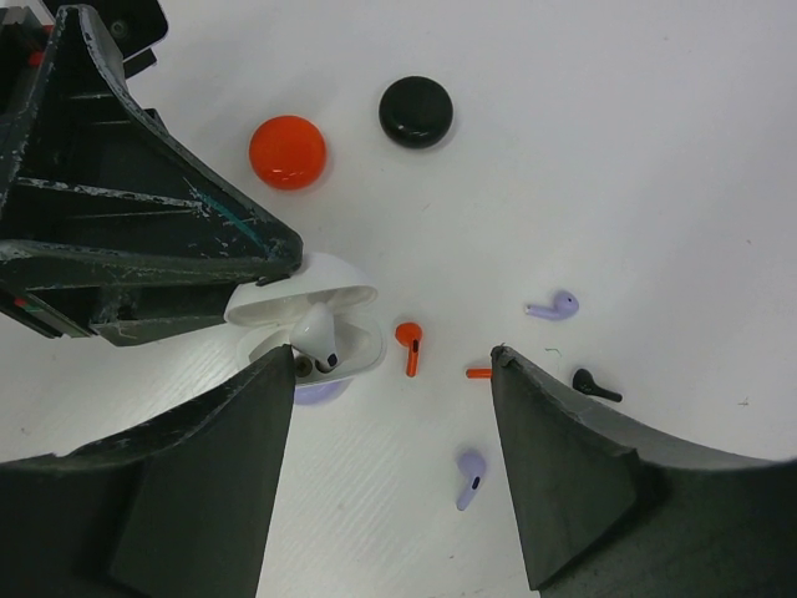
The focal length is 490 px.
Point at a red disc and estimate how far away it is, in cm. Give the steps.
Position in the image: (287, 146)
Edge pixels: (249, 153), (325, 153)
Span in the image = 325 - 249 = 76 px
Physical span ~ 4.7 cm
Depth = focal length * physical span / span in the image = 490 * 4.7 / 76 = 30.3 cm
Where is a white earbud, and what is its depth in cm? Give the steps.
Position in the image: (311, 336)
Edge pixels: (302, 319), (337, 351)
Span in the image = sqrt((337 - 302)**2 + (351 - 319)**2) = 47 px
Physical span ~ 1.5 cm
Depth = focal length * physical span / span in the image = 490 * 1.5 / 47 = 15.6 cm
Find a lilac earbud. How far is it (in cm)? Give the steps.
Position in the image: (565, 304)
Edge pixels: (537, 316), (577, 299)
Span in the image = sqrt((577 - 537)**2 + (316 - 299)**2) = 43 px
Physical span ~ 2.6 cm
Depth = focal length * physical span / span in the image = 490 * 2.6 / 43 = 29.6 cm
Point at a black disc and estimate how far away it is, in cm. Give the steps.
Position in the image: (416, 109)
Edge pixels: (379, 112), (452, 112)
Span in the image = 452 - 379 = 73 px
Physical span ~ 4.8 cm
Depth = focal length * physical span / span in the image = 490 * 4.8 / 73 = 32.2 cm
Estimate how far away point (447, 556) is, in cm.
27.9
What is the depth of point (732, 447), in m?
0.297
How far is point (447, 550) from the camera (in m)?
0.280
